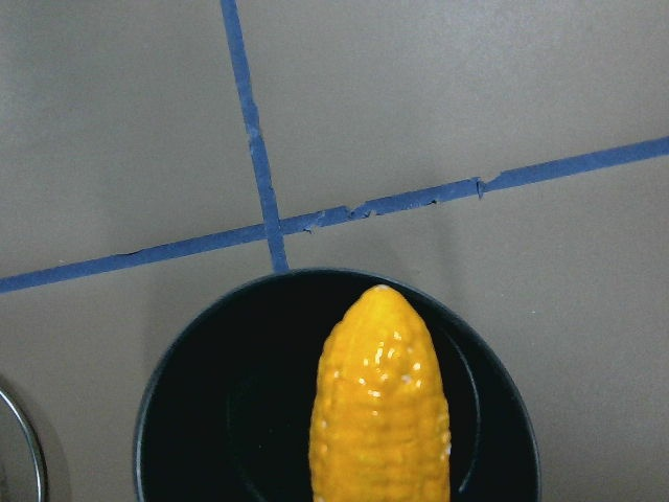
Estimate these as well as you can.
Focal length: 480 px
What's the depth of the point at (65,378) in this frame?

32.2 centimetres.

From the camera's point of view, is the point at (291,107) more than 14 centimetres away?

Yes.

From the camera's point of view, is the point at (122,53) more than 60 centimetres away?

No.

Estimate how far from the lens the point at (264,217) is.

30.4 centimetres.

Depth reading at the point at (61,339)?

32.3 centimetres.

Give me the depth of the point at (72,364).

32.1 centimetres.

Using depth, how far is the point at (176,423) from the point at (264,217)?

12.9 centimetres.

